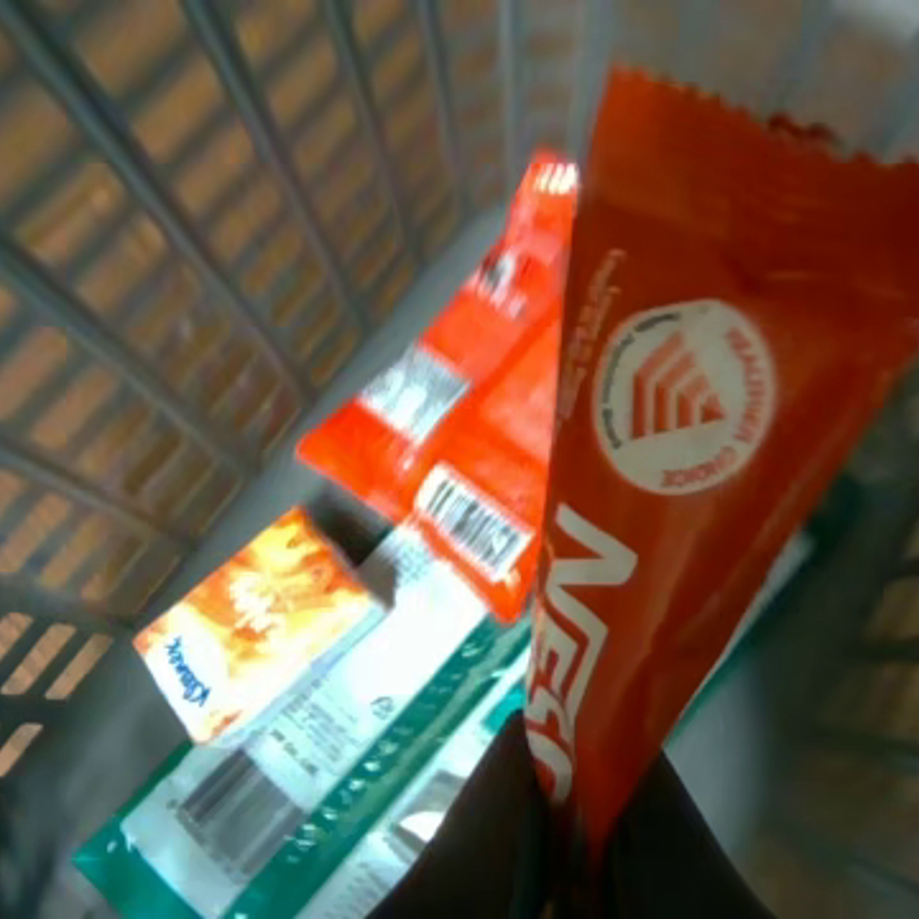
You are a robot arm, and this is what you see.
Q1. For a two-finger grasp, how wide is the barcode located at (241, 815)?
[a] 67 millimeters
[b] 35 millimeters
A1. b

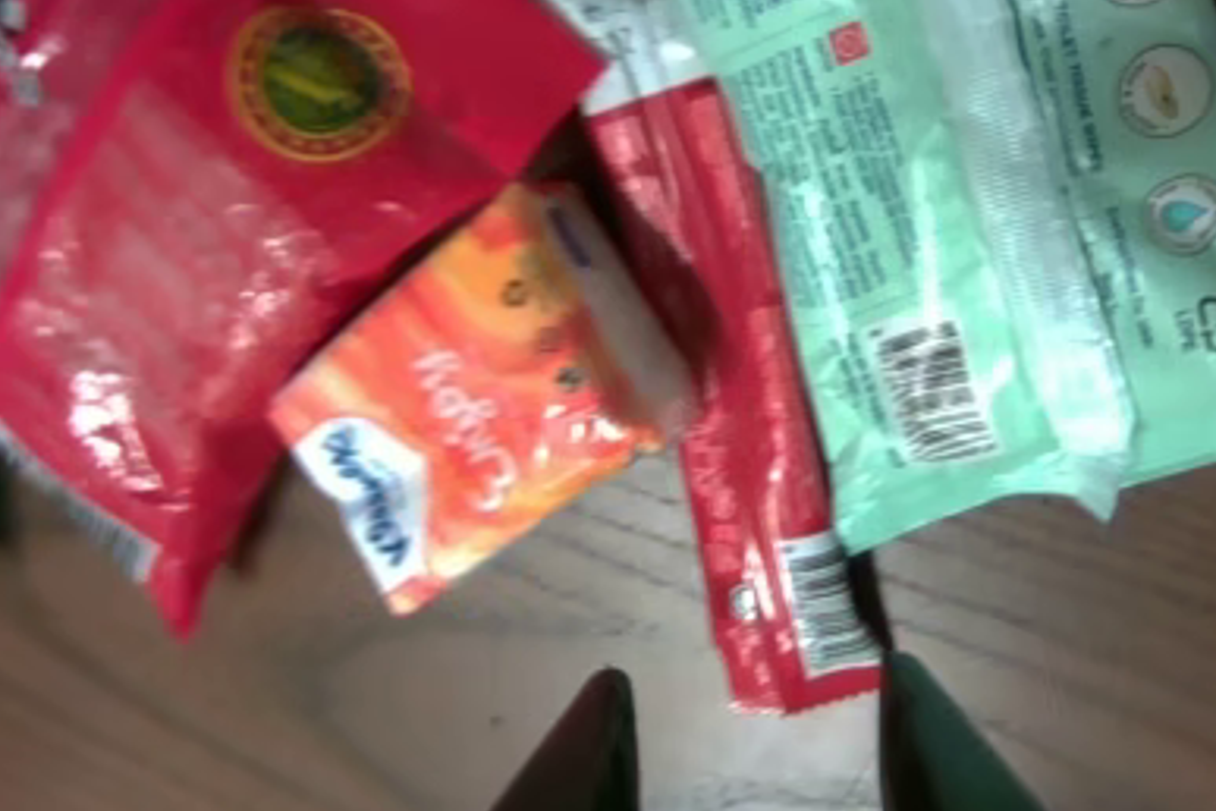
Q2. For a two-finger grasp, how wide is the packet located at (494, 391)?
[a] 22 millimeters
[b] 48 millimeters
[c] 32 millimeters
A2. b

